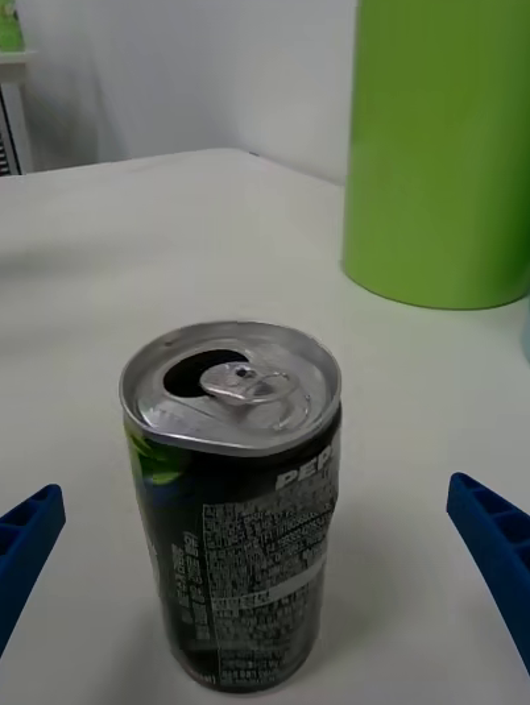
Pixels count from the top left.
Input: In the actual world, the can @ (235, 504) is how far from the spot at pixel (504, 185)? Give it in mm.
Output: 296 mm
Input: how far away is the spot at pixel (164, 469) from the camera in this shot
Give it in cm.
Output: 10.9 cm
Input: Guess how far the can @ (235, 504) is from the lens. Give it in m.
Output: 0.111 m
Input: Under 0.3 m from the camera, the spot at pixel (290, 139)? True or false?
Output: false
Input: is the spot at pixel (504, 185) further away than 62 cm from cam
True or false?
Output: false
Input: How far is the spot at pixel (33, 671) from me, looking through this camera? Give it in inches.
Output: 6.5 in
